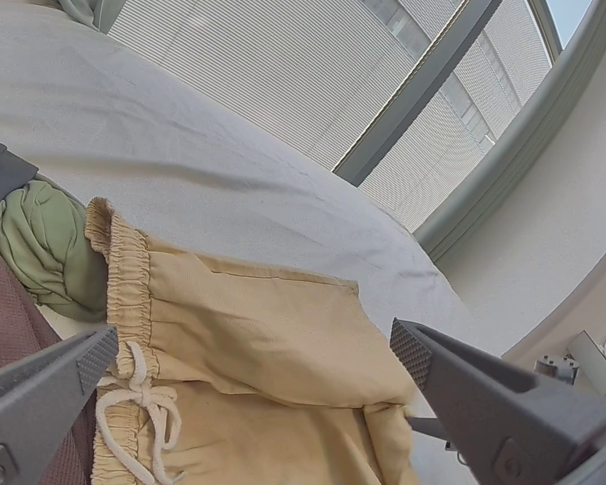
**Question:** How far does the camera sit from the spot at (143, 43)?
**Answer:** 82.9 cm

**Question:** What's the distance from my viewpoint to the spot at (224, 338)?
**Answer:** 20.7 cm

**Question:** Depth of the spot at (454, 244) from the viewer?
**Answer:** 199.8 cm

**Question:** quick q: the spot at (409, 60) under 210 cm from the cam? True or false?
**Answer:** true

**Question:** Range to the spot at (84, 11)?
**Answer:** 56.7 cm

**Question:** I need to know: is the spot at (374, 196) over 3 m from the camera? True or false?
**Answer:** false

